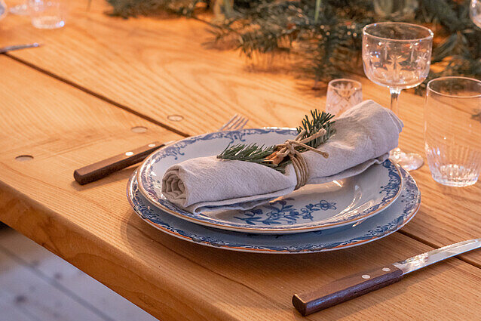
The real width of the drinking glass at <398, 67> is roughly 0.2 feet.
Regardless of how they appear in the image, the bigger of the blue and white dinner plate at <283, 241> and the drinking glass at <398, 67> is the blue and white dinner plate.
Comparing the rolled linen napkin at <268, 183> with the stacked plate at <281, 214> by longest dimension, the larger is the stacked plate.
